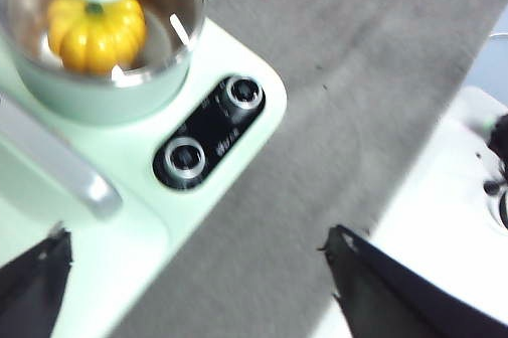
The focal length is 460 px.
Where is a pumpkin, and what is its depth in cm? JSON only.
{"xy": [96, 38], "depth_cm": 35.9}
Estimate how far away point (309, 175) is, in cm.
47.0
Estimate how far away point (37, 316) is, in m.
0.102
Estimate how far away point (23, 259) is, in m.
0.103
